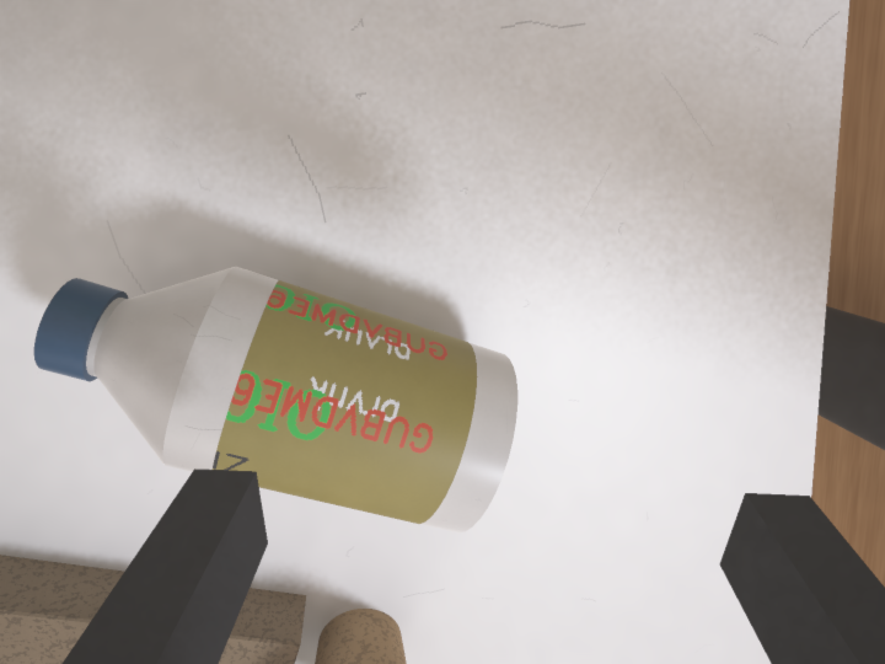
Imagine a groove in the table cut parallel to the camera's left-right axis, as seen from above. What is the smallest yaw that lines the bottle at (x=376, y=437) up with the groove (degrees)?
21 degrees
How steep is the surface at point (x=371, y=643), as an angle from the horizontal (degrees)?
87 degrees
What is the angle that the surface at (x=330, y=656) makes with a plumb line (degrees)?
4 degrees
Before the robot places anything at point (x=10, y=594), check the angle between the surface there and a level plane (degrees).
90 degrees
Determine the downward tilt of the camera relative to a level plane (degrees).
71 degrees
